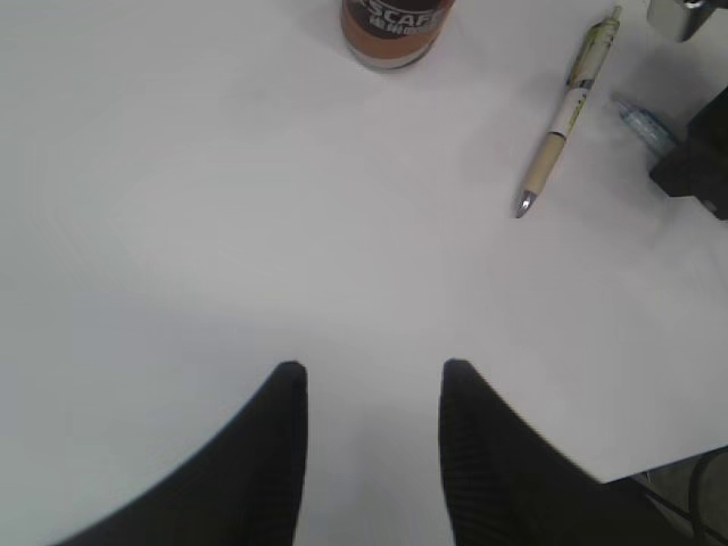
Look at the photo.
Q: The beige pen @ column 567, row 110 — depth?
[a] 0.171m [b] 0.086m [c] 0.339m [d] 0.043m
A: c
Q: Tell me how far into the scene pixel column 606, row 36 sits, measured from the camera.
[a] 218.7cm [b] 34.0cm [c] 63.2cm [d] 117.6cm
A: b
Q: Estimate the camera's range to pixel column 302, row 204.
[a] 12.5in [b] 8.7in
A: a
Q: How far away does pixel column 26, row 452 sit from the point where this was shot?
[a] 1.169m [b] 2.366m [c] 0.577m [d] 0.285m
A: d
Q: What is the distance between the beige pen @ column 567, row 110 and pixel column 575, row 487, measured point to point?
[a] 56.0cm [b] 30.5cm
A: b
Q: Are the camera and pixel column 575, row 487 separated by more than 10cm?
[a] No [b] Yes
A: a
